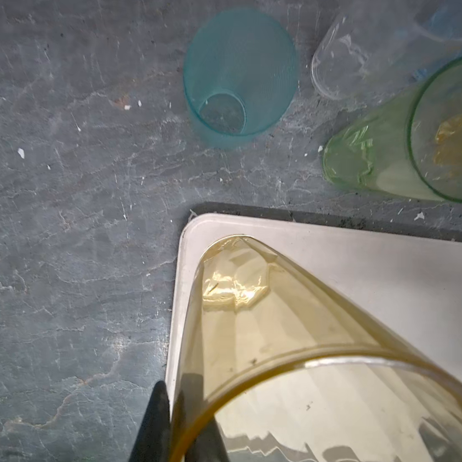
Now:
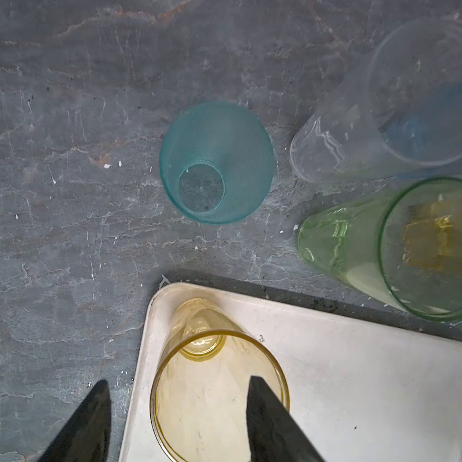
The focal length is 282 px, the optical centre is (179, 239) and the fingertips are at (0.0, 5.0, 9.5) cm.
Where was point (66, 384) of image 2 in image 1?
[112, 317]
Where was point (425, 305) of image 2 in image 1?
[459, 191]
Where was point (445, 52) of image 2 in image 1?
out of view
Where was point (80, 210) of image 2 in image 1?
[106, 154]
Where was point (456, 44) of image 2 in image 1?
out of view
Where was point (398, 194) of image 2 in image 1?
[428, 79]
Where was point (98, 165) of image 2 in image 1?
[119, 107]
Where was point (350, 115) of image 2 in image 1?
[377, 5]
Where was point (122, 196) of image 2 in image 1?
[145, 136]
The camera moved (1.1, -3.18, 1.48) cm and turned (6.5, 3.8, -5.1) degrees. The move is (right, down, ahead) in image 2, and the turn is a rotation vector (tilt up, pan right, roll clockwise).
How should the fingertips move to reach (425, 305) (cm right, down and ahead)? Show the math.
In image 1: (459, 191)
Lens distortion: small, but non-square pixels can throw off triangulation
Depth ≈ 17.6 cm
Right of the camera ≈ 15.4 cm
Down from the camera ≈ 3.8 cm
Offset = (right, down, depth) - fingertips = (15.4, 3.8, 17.6) - (0.0, 5.0, 9.5) = (15.4, -1.2, 8.1) cm
Between the fingers? no
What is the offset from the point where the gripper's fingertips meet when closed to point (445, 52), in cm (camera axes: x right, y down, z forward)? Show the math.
In image 1: out of view, so can't triangulate
Depth ≈ 17.9 cm
Right of the camera ≈ 17.0 cm
Down from the camera ≈ -11.2 cm
Offset = (right, down, depth) - fingertips = (17.0, -11.2, 17.9) - (0.0, 5.0, 9.5) = (17.0, -16.2, 8.4) cm
Between the fingers? no
